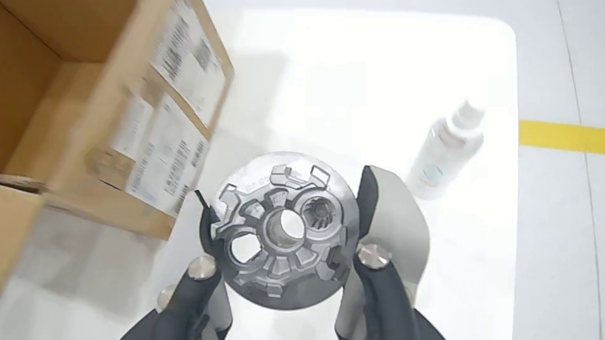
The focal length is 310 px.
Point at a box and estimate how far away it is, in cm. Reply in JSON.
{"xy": [70, 74], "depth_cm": 45.2}
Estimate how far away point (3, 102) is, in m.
0.404
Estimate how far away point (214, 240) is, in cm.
10.9
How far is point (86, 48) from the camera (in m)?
0.420
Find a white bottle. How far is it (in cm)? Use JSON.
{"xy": [452, 141], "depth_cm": 21.6}
